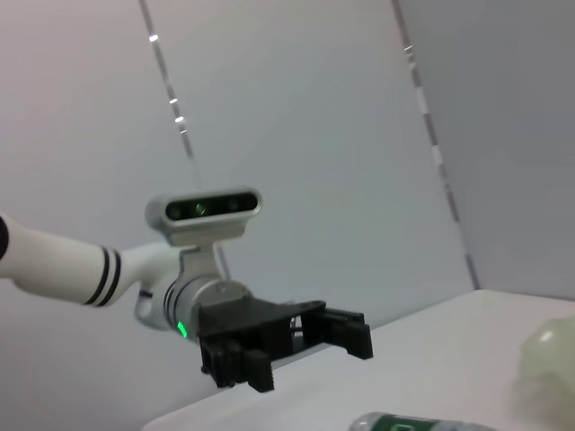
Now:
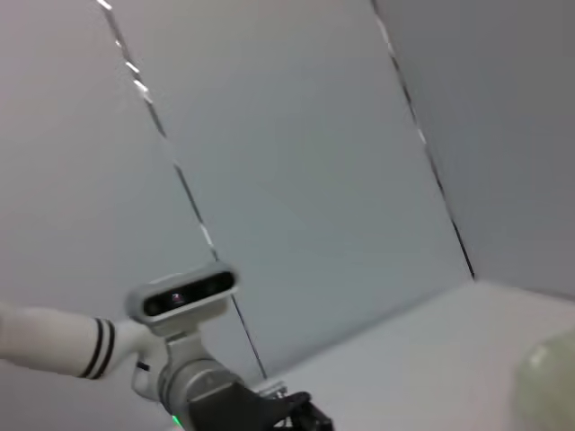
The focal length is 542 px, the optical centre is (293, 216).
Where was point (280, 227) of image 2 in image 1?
[285, 222]
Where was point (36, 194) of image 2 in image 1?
[42, 168]
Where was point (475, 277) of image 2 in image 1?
[479, 288]
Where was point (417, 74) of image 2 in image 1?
[429, 79]
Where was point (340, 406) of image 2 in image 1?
[340, 396]
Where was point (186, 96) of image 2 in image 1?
[200, 84]
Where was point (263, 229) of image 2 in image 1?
[268, 223]
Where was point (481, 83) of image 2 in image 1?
[493, 81]
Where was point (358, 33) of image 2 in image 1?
[372, 38]
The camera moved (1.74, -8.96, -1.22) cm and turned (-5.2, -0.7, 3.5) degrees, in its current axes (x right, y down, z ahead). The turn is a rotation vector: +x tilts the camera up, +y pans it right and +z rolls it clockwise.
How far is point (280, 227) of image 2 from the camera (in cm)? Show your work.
Same point in image 1: (285, 222)
Lens distortion: small
Corrected for the turn = (285, 222) rotated by (5.2, 0.7, -3.5) degrees = (290, 173)
Parallax in y = 173 - 227 = -54 px
Pixels from centre = 173 - 216 = -43 px
Depth = (focal length * move down - pixels from centre * move ahead) / parallax = (542 * (-8.96) - (-43) * (-1.22)) / (-54) = (-4856.32 - 52.46) / (-54) = -4908.78 / (-54) = 90.9 cm
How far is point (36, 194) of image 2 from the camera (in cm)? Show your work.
Same point in image 1: (42, 168)
Lens distortion: small
Corrected for the turn = (42, 168) rotated by (5.2, 0.7, -3.5) degrees = (43, 134)
Parallax in y = 134 - 194 = -60 px
Pixels from centre = 134 - 216 = -82 px
Depth = (focal length * move down - pixels from centre * move ahead) / parallax = (542 * (-8.96) - (-82) * (-1.22)) / (-60) = (-4856.32 - 100.04) / (-60) = -4956.36 / (-60) = 82.6 cm
